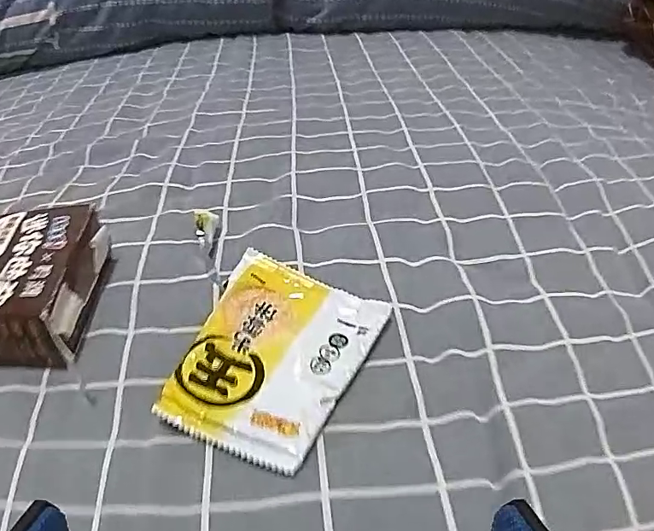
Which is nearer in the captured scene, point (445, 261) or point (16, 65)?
point (445, 261)

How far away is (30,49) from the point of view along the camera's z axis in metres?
0.706

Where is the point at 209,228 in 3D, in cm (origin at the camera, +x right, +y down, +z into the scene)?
(-7.6, -2.6, 33.9)

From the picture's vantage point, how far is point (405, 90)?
1.815 ft

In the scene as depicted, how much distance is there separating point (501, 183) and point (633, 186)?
0.410 feet

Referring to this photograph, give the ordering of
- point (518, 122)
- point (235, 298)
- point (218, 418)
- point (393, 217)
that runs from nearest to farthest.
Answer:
point (218, 418) → point (235, 298) → point (393, 217) → point (518, 122)

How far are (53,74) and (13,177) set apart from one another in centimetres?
36.0

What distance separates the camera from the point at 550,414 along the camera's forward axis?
0.231m

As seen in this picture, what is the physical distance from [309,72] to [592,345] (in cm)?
47.1

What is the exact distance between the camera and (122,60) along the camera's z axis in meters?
0.707

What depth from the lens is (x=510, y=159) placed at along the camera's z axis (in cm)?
41.9

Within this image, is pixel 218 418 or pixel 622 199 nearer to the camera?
pixel 218 418

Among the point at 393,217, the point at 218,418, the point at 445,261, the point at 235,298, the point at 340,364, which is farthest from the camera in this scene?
the point at 393,217

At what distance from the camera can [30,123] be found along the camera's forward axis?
1.836 ft

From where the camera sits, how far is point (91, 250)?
28.9cm

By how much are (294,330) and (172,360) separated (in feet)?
0.215

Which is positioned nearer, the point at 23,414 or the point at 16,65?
the point at 23,414

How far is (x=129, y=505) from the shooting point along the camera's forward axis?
193mm

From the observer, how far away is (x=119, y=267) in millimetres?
317

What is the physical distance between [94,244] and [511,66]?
57.7 cm

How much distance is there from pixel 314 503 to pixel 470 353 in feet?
0.380

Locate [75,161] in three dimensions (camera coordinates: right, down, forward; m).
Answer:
(-0.233, -0.106, 0.453)

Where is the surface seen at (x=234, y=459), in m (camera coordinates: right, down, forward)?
(-0.040, 0.083, 0.212)
